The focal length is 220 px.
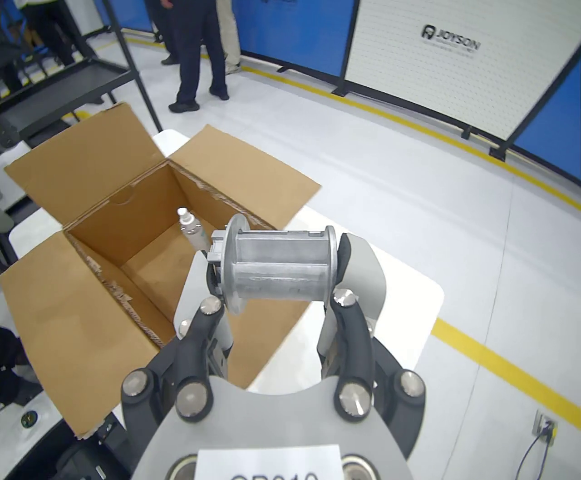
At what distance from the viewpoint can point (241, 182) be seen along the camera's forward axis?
40.3 centimetres

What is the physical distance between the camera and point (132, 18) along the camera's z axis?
2276mm

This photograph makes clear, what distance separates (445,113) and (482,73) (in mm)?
361

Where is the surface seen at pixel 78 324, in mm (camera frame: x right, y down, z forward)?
(-267, 106, 273)

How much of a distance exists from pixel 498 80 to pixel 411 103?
2.050 ft

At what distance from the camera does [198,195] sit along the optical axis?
1.510 ft

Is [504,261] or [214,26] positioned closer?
[504,261]

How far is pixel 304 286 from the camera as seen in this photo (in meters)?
0.104

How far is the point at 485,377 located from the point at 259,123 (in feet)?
6.966

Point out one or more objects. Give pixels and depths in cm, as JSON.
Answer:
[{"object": "metal cylinder", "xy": [283, 262], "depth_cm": 10.6}]

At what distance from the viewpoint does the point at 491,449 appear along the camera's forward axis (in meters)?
0.748

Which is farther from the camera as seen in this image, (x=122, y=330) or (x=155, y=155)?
(x=155, y=155)

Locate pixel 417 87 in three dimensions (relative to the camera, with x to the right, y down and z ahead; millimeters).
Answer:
(1120, -1308, 1737)

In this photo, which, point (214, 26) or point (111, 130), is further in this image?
point (214, 26)

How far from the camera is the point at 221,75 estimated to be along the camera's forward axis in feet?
5.880

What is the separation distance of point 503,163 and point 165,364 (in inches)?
98.18

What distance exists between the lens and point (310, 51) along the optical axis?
2.017 m

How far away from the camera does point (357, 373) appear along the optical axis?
6.4 centimetres
